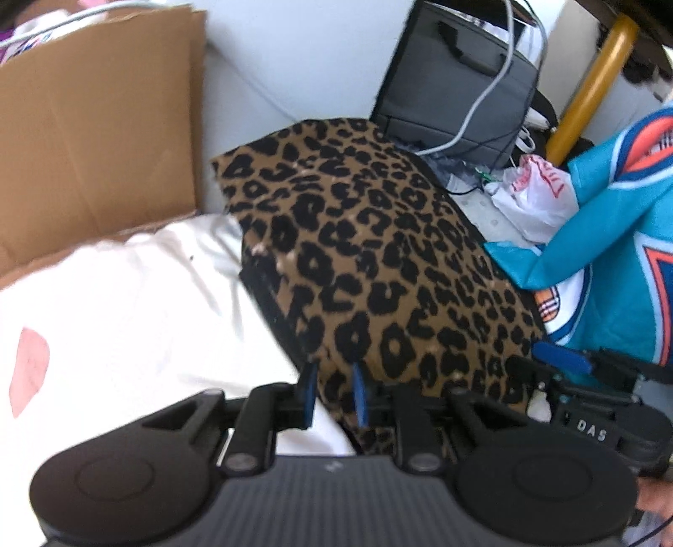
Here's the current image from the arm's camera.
Pixel column 398, row 409 appears at a camera distance of 8.6 cm.
Pixel column 462, row 360 lies at roughly 19.2 cm from the camera.
Looking through the camera, pixel column 83, row 225 is about 22.4 cm away.
Given pixel column 209, row 429 and pixel column 160, row 213, the farther one from the lens is pixel column 160, row 213.
The depth of pixel column 238, row 120 is 23.2 cm.
Straight-line distance, pixel column 209, row 429 to pixel column 462, row 360: 16.8 cm.
